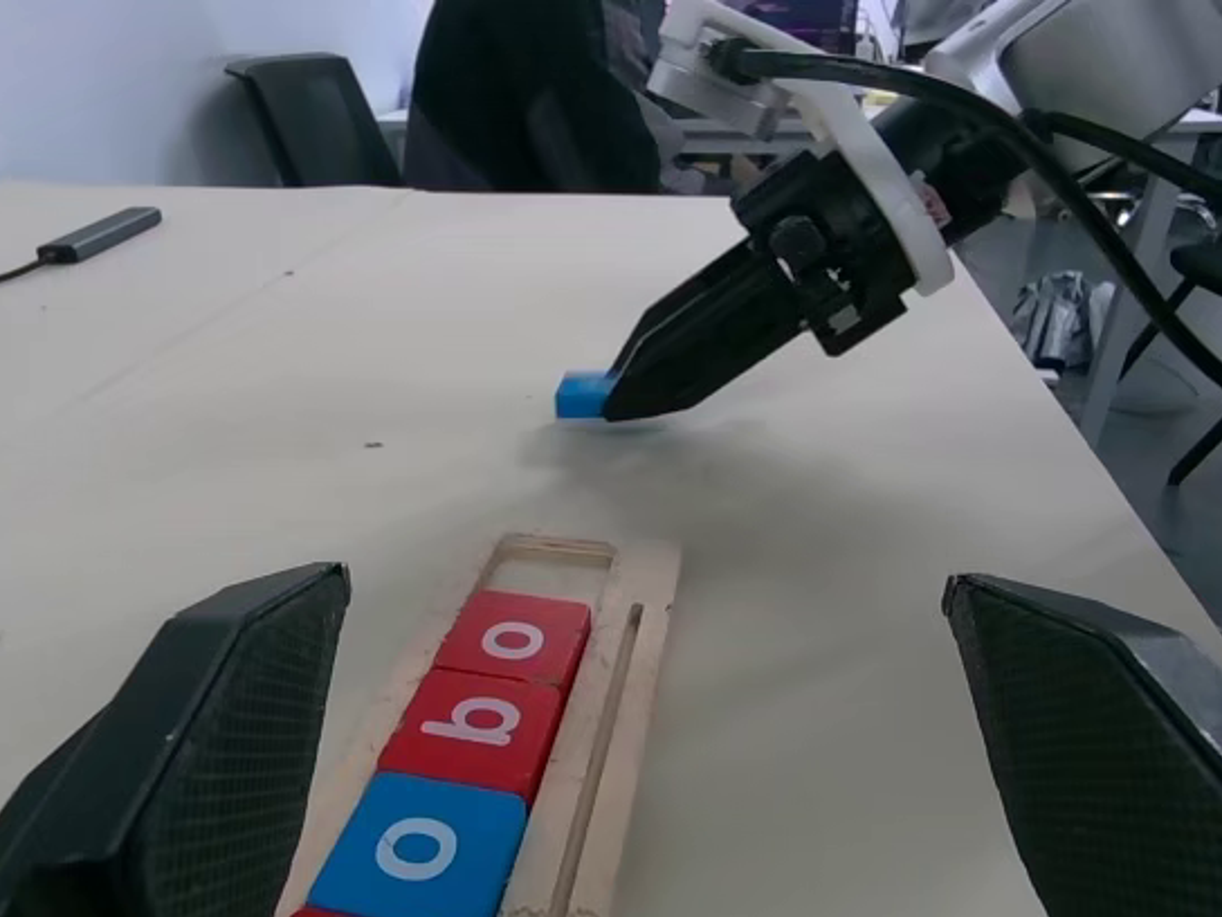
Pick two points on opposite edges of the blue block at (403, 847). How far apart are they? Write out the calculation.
Physical size: about 3.2 cm
Edges: (343, 831), (505, 876)
Apparent size = sqrt((505 - 343)^2 + (876 - 831)^2) = 168 px
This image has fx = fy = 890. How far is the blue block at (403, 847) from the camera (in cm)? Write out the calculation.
Distance from the camera = focal length * physical size / apparent size = 890 * 3.2 / 168 = 17.0 cm
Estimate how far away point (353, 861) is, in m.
0.161
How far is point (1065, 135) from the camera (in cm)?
24.4
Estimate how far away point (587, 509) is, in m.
0.299
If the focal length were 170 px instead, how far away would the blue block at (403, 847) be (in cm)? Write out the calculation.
Distance from the camera = focal length * physical size / apparent size = 170 * 3.2 / 168 = 3.2 cm
